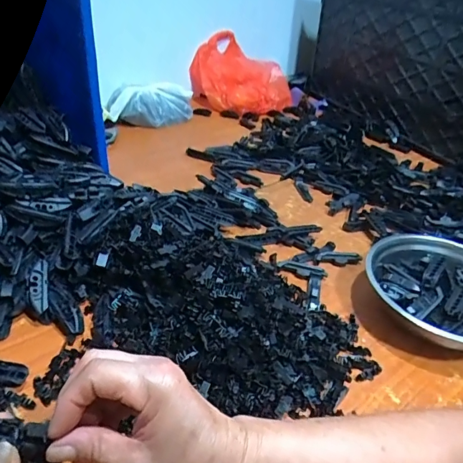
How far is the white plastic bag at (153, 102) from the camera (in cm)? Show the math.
Edges: (103, 109), (191, 105)
True size ≈ 22.2 cm
Apparent size = √((191 - 103)² + (109 - 105)²) = 88 px
Focal length ≈ 420 px
Distance from the camera = focal length × true size / apparent size = 420 × 22.2 / 88 = 106.0 cm
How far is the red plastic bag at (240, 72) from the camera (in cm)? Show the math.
Edges: (189, 75), (285, 75)
True size ≈ 27.9 cm
Apparent size = 285 - 189 = 96 px
Distance from the camera = focal length × true size / apparent size = 420 × 27.9 / 96 = 122.1 cm
